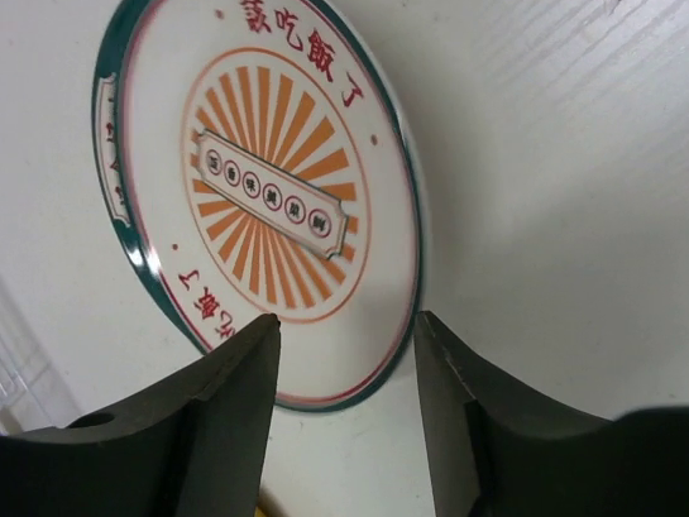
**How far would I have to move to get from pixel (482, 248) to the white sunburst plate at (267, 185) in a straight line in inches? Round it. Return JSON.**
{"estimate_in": 4}

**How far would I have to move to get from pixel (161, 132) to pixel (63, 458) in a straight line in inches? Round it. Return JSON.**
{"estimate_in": 9}

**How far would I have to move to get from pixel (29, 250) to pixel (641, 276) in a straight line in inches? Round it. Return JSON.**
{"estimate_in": 16}

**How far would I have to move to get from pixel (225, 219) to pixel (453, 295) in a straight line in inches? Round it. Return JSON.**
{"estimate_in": 4}

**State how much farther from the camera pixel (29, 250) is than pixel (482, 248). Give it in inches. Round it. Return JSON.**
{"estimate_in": 9}

